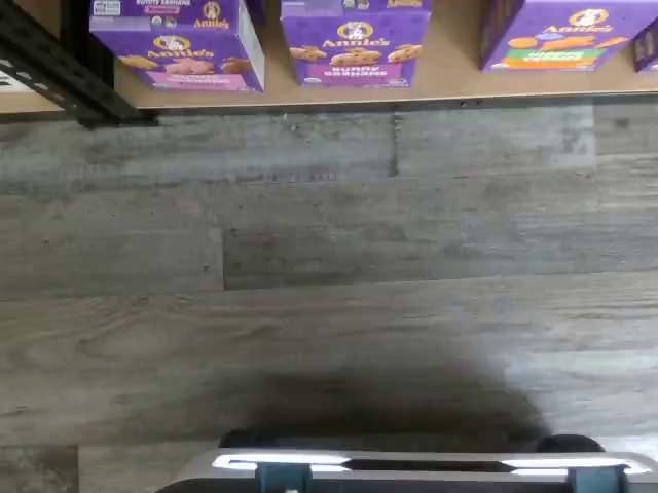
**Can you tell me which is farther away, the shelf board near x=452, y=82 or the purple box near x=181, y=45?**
the shelf board

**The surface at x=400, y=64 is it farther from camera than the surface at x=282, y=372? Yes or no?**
no

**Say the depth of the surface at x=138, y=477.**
81.8 cm

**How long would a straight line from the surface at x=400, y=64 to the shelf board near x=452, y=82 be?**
11.0 cm

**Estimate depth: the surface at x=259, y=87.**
75.1 cm

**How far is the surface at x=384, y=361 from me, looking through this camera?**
81.5 cm

